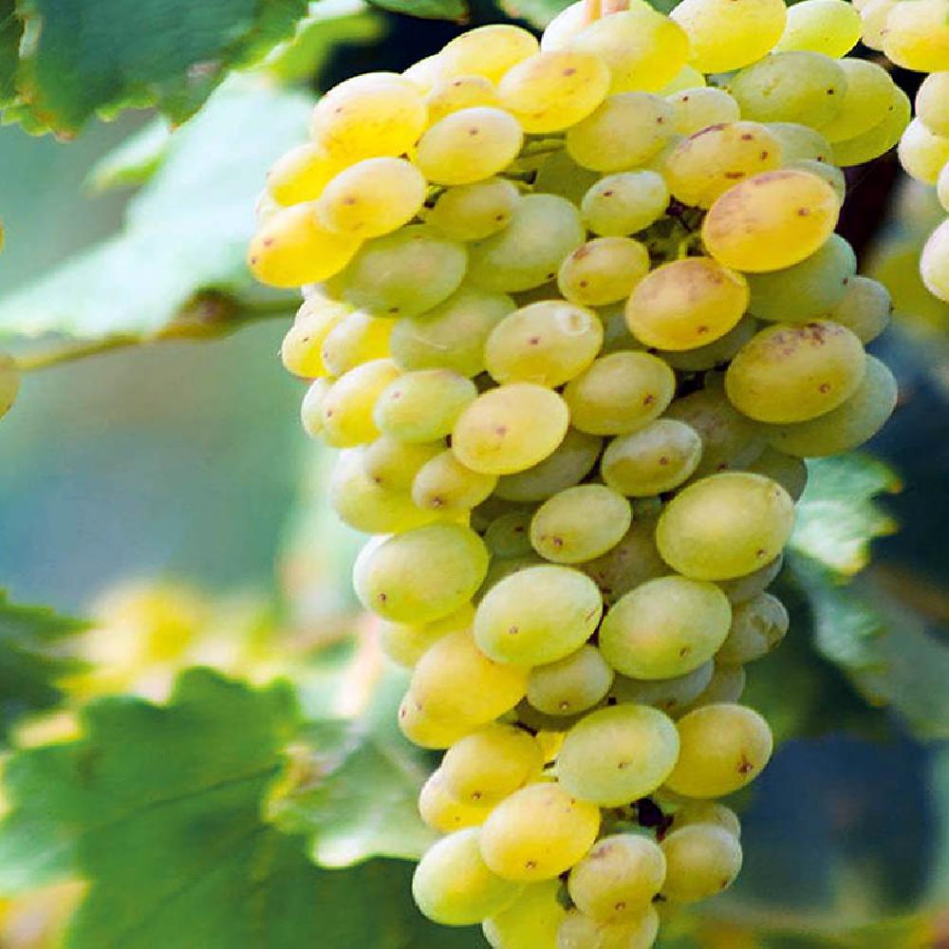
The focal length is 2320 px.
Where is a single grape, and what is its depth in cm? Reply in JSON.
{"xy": [618, 754], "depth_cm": 36.3}
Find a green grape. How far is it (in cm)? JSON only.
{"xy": [795, 372], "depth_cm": 36.8}
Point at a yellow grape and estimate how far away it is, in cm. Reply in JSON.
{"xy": [771, 221], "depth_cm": 35.8}
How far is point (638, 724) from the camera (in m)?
0.367
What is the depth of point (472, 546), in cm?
37.9
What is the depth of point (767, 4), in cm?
39.4
